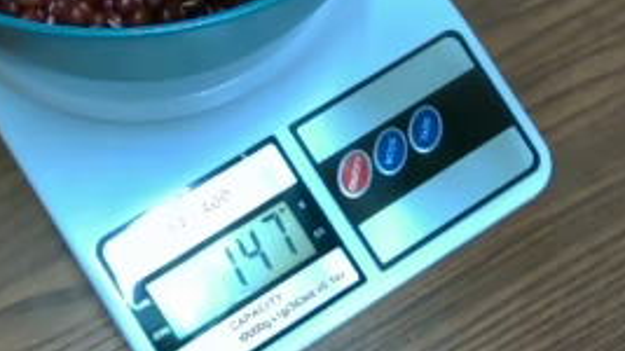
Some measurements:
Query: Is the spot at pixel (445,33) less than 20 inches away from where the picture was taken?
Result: yep
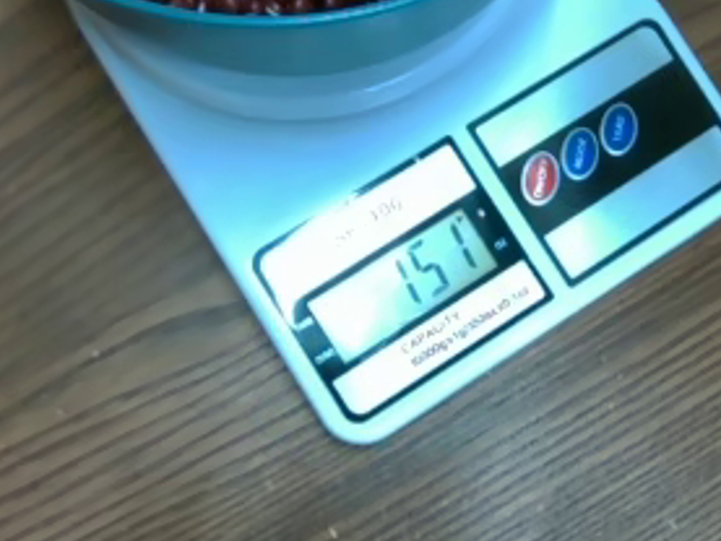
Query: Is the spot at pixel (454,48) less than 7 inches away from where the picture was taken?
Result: nope
